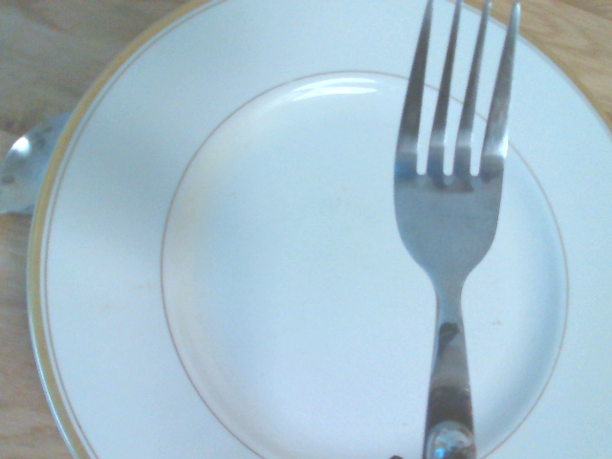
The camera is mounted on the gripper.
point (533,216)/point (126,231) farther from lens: point (533,216)
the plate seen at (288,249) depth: 0.229 m
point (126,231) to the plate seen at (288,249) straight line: 0.061 m
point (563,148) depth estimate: 0.247 m
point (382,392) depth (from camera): 0.227 m
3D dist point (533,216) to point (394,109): 0.074 m
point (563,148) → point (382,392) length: 0.127 m
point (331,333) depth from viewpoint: 0.227 m
